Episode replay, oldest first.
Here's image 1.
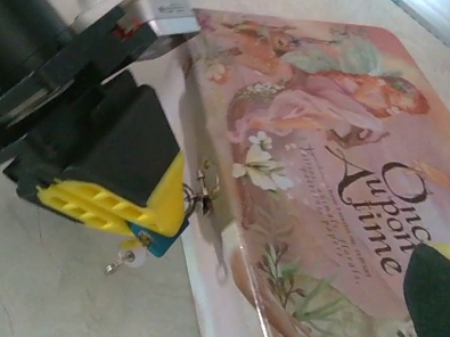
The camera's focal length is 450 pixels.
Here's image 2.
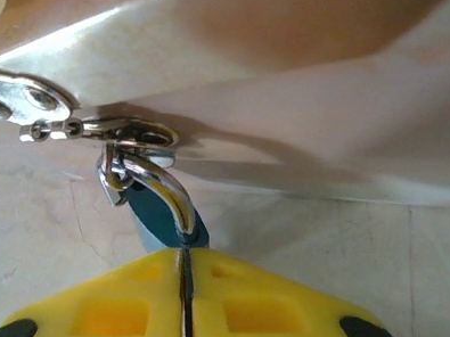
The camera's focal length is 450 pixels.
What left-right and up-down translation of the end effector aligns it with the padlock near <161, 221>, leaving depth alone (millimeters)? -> left by 5mm; up by 6mm
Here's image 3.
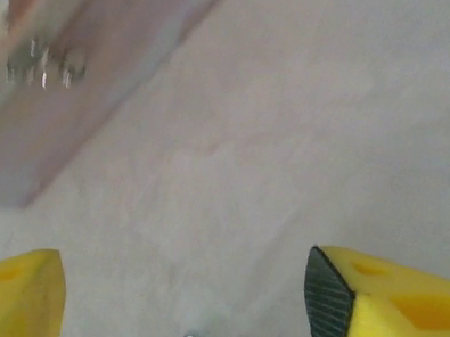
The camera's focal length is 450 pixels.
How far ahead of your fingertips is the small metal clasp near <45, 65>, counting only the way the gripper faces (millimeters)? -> 113mm
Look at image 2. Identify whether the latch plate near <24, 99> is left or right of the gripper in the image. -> left
